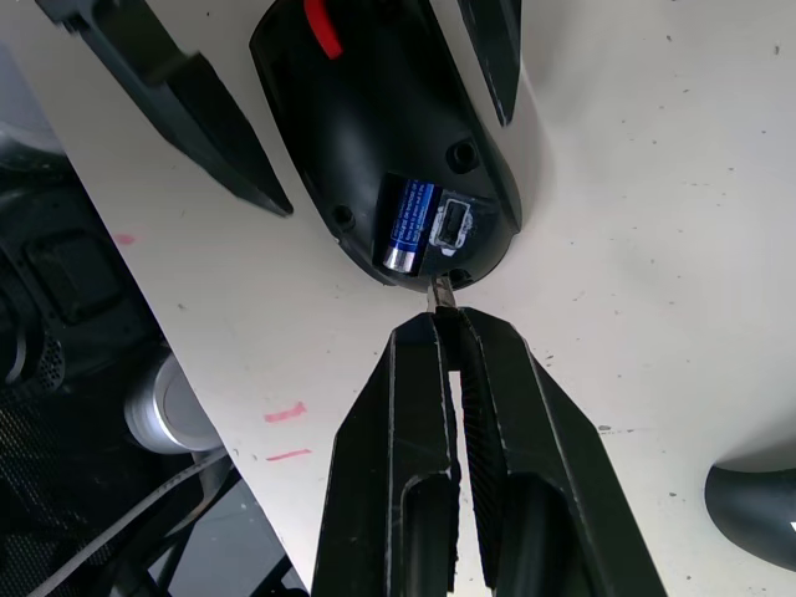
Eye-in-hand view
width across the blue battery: 1.1 cm
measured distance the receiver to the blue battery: 2.6 cm
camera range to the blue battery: 14.7 cm
